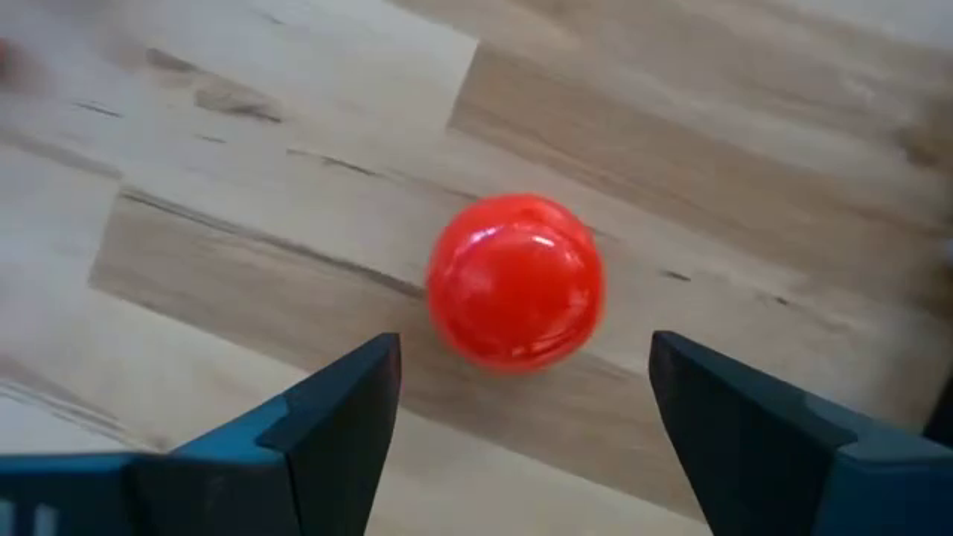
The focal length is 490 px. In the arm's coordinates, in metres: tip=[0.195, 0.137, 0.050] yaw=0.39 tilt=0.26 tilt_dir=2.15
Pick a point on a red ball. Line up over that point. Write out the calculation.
Red ball: pixel (514, 274)
Where the gripper would land: (526, 323)
Error right in the image: about -0.004 m
Error up in the image: about 0.015 m
Image right, in the arm's axes = (cos(yaw), sin(yaw)) = (cos(0.39), sin(0.39)) = (0.925, 0.380)
Image up, in the arm's axes = (-sin(yaw), cos(yaw)) = (-0.380, 0.925)
Move = error right * image right + error up * image up = -0.004 * (0.925, 0.380) + 0.015 * (-0.380, 0.925) = (-0.009, 0.012) m
New position = tip + move = (0.195, 0.137) + (-0.009, 0.012) = (0.186, 0.149) m
Distance to move = sqrt((-0.009)^2 + 0.012^2) = 0.015 m
Lined up before the move (within 0.02 m)? 0.015 < 0.02, so yes
